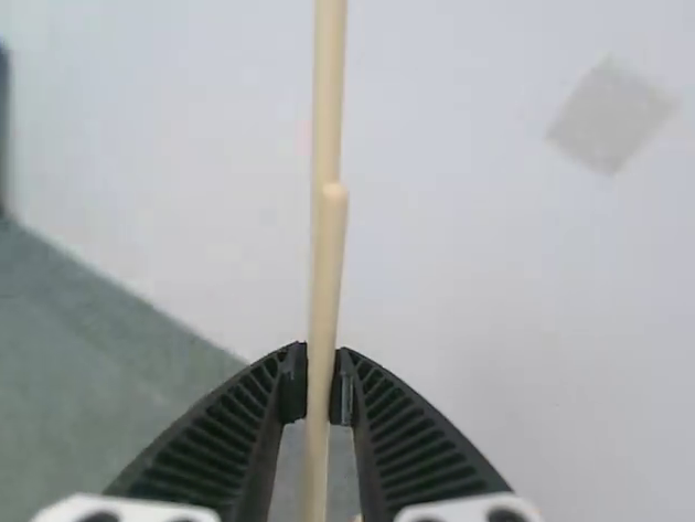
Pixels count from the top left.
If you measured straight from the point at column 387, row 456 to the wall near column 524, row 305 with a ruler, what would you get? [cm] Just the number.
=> 34.6
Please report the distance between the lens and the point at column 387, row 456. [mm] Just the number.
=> 90
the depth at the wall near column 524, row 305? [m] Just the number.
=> 0.407
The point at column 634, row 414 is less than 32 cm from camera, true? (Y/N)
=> N.
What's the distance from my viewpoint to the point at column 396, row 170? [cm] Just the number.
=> 39.7
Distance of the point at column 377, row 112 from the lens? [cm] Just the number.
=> 38.2
